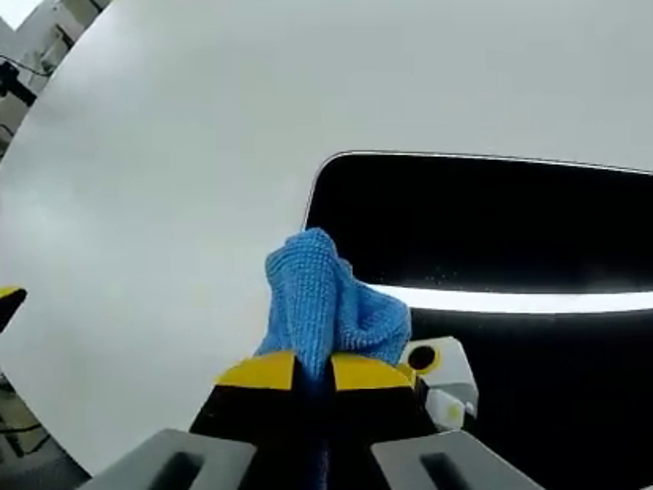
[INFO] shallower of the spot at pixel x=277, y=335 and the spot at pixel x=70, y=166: spot at pixel x=277, y=335
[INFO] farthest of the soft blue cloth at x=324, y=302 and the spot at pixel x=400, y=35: spot at pixel x=400, y=35
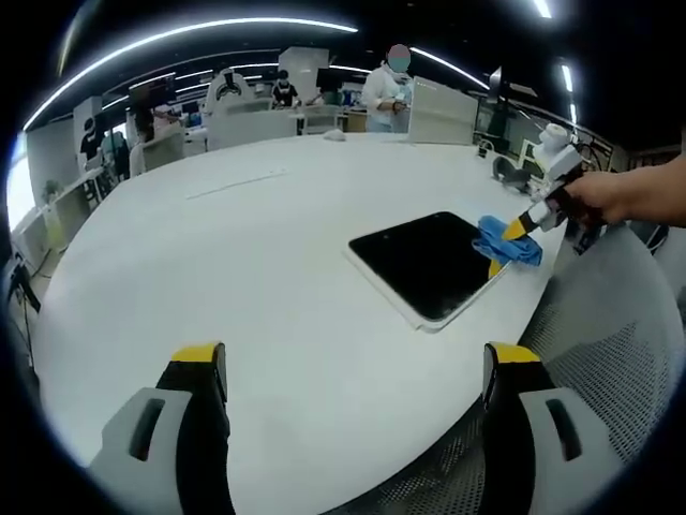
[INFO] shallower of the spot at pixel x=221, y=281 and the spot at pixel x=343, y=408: spot at pixel x=343, y=408
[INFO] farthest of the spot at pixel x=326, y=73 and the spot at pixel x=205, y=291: spot at pixel x=326, y=73
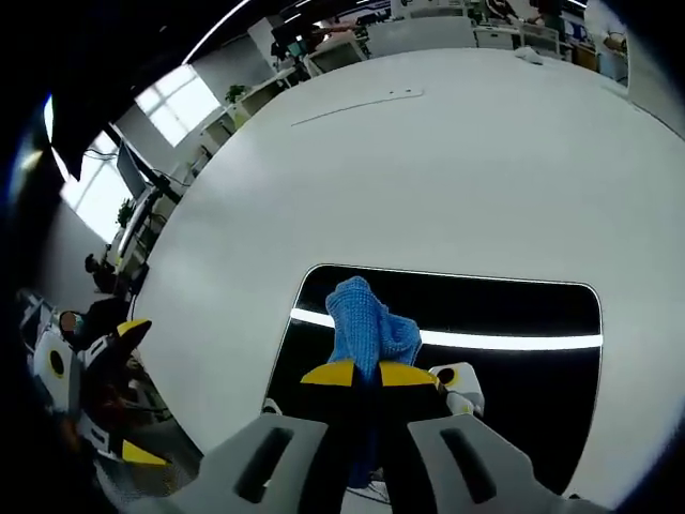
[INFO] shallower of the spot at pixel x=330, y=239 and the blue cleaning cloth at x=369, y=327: blue cleaning cloth at x=369, y=327
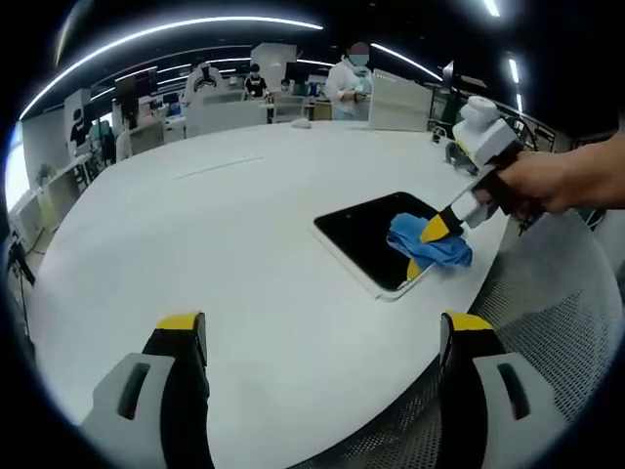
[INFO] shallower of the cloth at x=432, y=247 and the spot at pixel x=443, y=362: spot at pixel x=443, y=362
